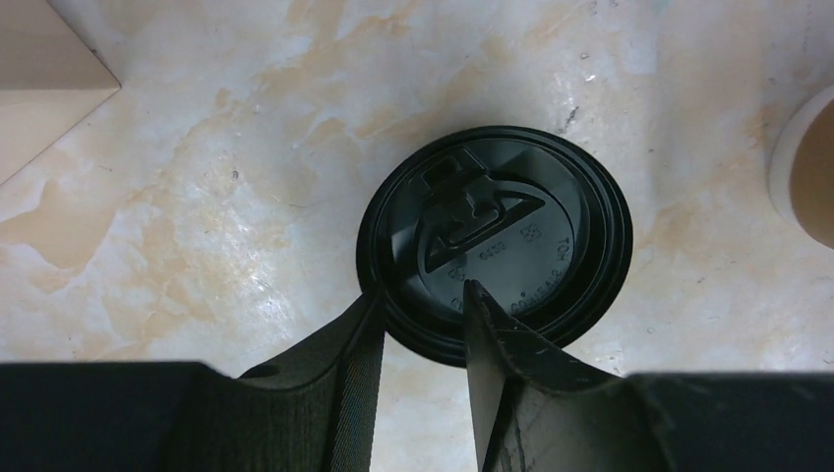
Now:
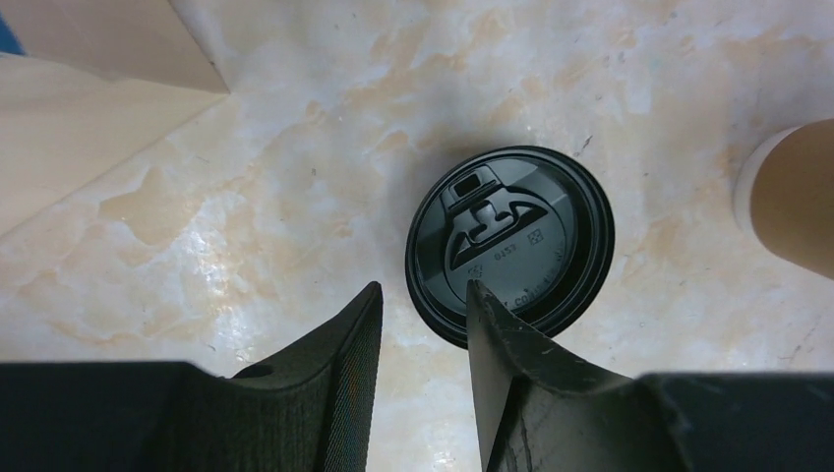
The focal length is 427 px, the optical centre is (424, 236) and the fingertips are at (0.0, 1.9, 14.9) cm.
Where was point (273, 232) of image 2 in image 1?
[199, 247]
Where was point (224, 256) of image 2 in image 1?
[148, 276]
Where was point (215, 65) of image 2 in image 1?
[98, 53]
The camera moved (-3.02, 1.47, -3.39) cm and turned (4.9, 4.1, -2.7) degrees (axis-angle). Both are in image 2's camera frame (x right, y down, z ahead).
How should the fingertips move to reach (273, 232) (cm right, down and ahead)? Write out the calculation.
Same point in image 1: (199, 247)
Lens distortion: small
Corrected for the turn = (199, 247) rotated by (-4.9, -4.1, 2.7) degrees = (156, 273)
Shift in x = 156 - 273 = -117 px
Pixels from centre = 156 - 424 = -268 px
Depth = (focal length * move right - pixels from centre * move ahead) / shift = (427 * (-3.02) - (-268) * (-3.39)) / (-117) = (-1289.54 - 908.52) / (-117) = -2198.06 / (-117) = 18.8 cm
Right of the camera = (x - centre x) * depth / focal length = (273 - 424) * 18.8 / 427 = -6.6 cm
Down from the camera = (y - centre y) * depth / focal length = (232 - 236) * 18.8 / 427 = -0.2 cm
Offset = (right, down, depth) - fingertips = (-6.6, -0.2, 18.8) - (0.0, 1.9, 14.9) = (-6.6, -2.1, 3.9) cm
Between the fingers? no
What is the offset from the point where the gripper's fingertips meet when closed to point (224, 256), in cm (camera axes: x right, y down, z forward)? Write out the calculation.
Same point in image 1: (148, 276)
Lens distortion: small
Corrected for the turn = (148, 276) rotated by (-4.9, -4.1, 2.7) degrees = (97, 302)
Shift in x = 97 - 224 = -127 px
Pixels from centre = 97 - 424 = -327 px
Depth = (focal length * move right - pixels from centre * move ahead) / shift = (427 * (-3.02) - (-327) * (-3.39)) / (-127) = (-1289.54 - 1108.53) / (-127) = -2398.07 / (-127) = 18.9 cm
Right of the camera = (x - centre x) * depth / focal length = (224 - 424) * 18.9 / 427 = -8.9 cm
Down from the camera = (y - centre y) * depth / focal length = (256 - 236) * 18.9 / 427 = 0.9 cm
Offset = (right, down, depth) - fingertips = (-8.9, 0.9, 18.9) - (0.0, 1.9, 14.9) = (-8.9, -1.0, 4.0) cm
Between the fingers? no
